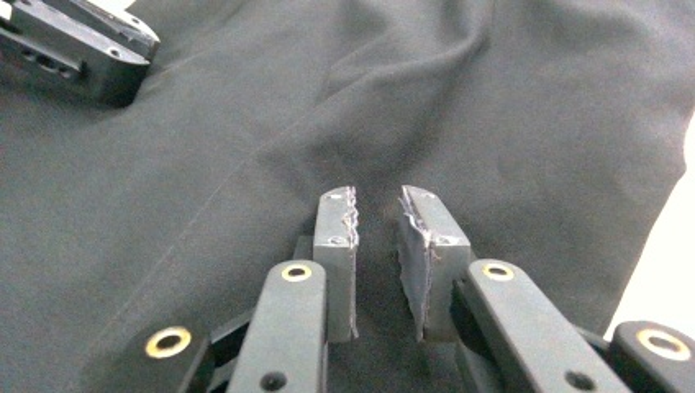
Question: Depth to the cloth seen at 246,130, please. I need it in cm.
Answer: 15.8 centimetres

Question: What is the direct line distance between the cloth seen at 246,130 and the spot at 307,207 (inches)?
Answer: 2.1 inches

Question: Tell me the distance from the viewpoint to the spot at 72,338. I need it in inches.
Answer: 4.1 inches

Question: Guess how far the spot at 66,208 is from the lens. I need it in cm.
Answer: 13.7 centimetres

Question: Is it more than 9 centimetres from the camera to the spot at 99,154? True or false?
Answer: true

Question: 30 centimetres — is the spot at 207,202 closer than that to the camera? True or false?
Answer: true

